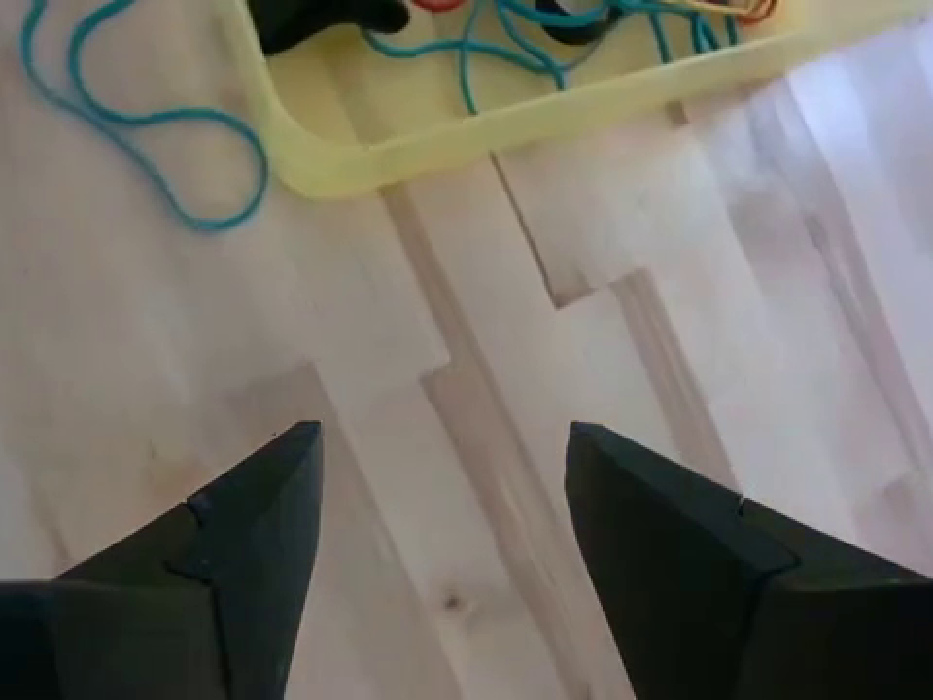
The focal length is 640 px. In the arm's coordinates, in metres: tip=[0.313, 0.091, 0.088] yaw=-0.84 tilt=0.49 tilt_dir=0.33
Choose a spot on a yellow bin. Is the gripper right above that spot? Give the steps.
Yellow bin: pixel (364, 123)
Going straight down, the gripper lands at: (366, 432)
Error right in the picture ≈ -0.001 m
Error up in the picture ≈ 0.103 m
Picture right, in the arm's axes = (cos(yaw), sin(yaw)) = (cos(-0.84), sin(-0.84)) = (0.667, -0.745)
Picture up, in the arm's axes = (-sin(yaw), cos(yaw)) = (0.745, 0.667)
Move = error right × picture right + error up × picture up = -0.001 × (0.667, -0.745) + 0.103 × (0.745, 0.667) = (0.076, 0.069) m
Goal = tip + move = (0.313, 0.091) + (0.076, 0.069) = (0.389, 0.160) m
Length of the move = √(0.076² + 0.069²) = 0.103 m
Lined up (within 0.02 m)? 0.103 ≥ 0.02, so no
